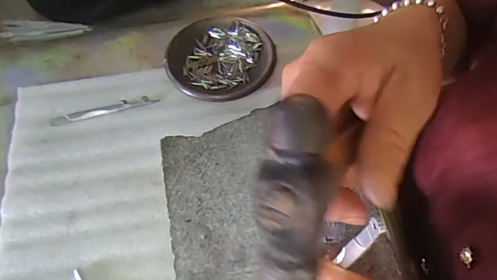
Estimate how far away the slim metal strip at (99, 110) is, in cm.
39.1
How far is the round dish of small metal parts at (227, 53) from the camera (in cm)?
41.4
